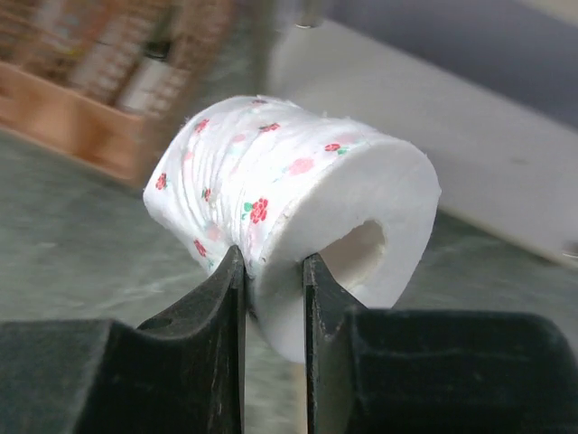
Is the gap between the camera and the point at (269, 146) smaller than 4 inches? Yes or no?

no

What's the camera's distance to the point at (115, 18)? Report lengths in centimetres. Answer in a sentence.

In camera coordinates, the point at (115, 18) has a depth of 53.7 centimetres.

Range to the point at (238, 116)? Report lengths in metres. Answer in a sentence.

The depth of the point at (238, 116) is 0.170 metres.

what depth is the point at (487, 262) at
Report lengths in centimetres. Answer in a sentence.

Relative to the camera, the point at (487, 262) sits at a depth of 50.7 centimetres.

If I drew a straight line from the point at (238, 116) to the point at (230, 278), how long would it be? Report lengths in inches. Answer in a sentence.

Going straight from the point at (238, 116) to the point at (230, 278) covers 3.6 inches.

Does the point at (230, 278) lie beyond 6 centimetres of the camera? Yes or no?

yes

